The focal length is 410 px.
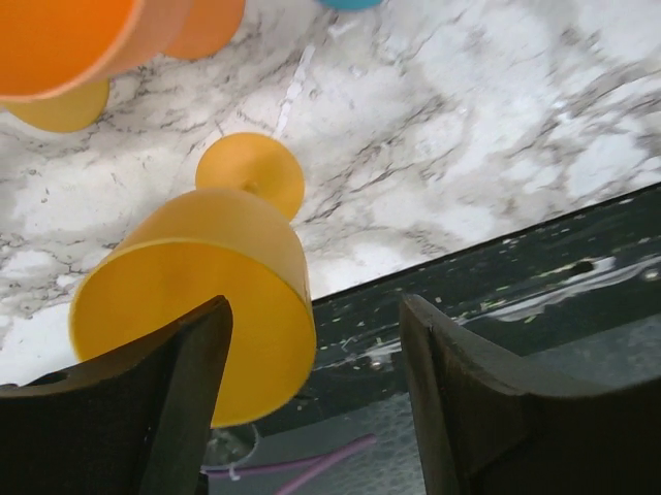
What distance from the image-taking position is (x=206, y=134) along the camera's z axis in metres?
0.27

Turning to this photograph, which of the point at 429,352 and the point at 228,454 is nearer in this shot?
the point at 429,352

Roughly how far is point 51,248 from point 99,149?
0.296 feet

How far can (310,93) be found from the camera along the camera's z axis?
258 mm

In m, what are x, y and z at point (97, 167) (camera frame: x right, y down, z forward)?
(-0.160, -0.058, 0.271)

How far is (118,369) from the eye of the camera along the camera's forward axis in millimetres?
80

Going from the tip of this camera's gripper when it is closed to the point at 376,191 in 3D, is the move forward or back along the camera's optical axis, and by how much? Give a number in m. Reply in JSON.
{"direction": "forward", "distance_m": 0.140}

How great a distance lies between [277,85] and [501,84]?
0.14m

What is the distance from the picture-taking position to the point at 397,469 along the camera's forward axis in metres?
0.43

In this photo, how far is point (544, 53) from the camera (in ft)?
0.83

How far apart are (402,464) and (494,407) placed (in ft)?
1.36

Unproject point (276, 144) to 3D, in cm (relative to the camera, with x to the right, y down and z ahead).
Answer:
(-3.9, -7.2, 27.0)

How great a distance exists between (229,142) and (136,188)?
0.07 metres

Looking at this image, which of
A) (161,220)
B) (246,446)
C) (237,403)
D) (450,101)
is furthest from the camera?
(246,446)

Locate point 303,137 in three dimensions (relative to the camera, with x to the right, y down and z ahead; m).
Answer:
(-0.021, -0.077, 0.270)

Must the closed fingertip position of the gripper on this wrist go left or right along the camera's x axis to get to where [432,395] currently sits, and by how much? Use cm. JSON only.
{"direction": "right", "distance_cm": 3.2}

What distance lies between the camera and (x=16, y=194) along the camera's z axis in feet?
0.91

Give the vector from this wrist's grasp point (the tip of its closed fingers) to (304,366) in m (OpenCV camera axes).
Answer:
(-0.004, 0.024, 0.001)

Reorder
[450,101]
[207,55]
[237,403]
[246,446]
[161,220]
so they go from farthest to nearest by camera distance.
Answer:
[246,446]
[450,101]
[207,55]
[237,403]
[161,220]

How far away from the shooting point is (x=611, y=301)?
343mm

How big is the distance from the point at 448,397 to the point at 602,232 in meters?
0.30

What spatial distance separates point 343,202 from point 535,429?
9.77 inches

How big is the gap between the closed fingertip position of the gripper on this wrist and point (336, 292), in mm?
179

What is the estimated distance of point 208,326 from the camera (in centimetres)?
12.0

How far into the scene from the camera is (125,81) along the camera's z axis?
0.25 metres

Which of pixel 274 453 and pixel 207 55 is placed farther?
pixel 274 453

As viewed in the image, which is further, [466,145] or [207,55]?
[466,145]
